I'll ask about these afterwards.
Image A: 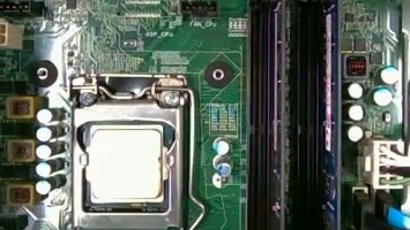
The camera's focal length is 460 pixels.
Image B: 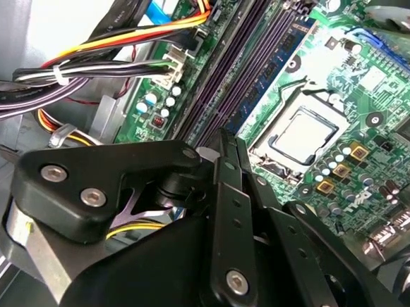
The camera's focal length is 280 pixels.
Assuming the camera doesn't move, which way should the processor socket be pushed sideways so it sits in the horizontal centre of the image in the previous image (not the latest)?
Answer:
right
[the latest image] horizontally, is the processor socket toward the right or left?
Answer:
right
